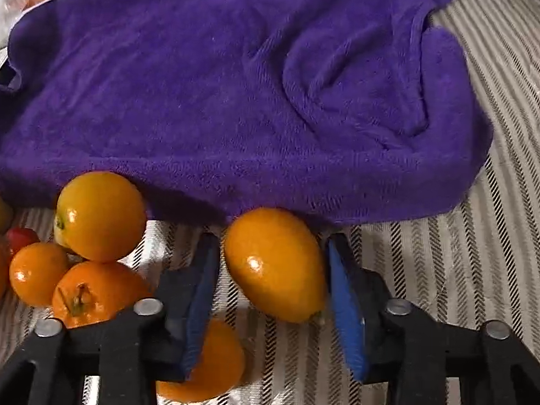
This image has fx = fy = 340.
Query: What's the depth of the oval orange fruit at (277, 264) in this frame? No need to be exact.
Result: That's 10 cm.
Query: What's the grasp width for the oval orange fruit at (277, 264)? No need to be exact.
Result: I'd say 3 cm.
